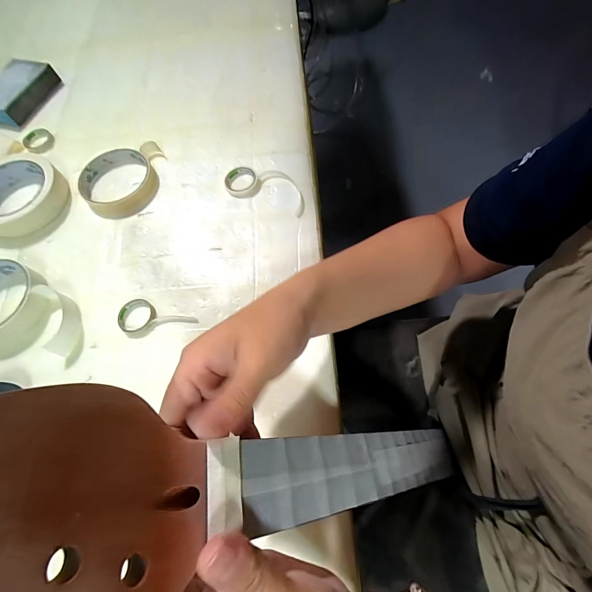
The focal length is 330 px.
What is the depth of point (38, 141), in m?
0.424
